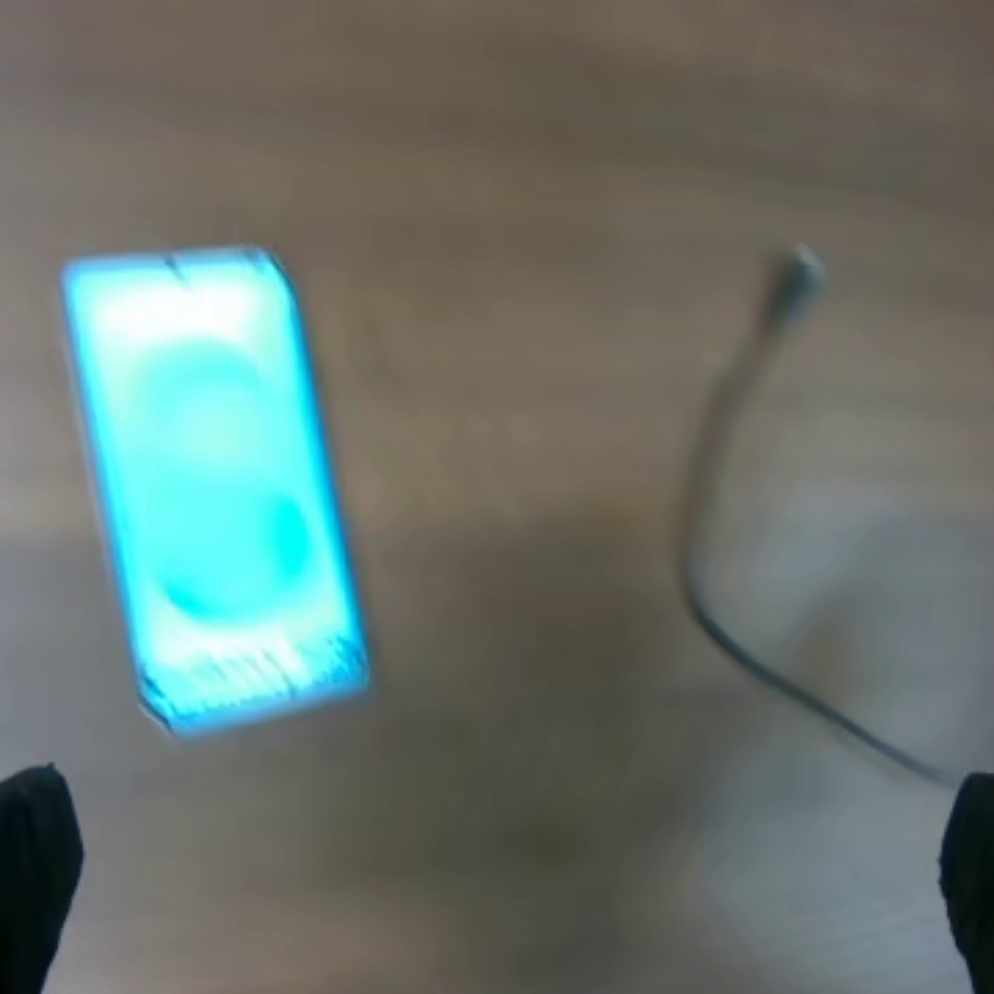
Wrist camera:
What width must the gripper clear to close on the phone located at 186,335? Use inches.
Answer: About 2.9 in across.
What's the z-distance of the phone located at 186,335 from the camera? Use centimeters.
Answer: It's 29.3 cm away.
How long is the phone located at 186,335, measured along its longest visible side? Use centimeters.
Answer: Roughly 15.7 cm.
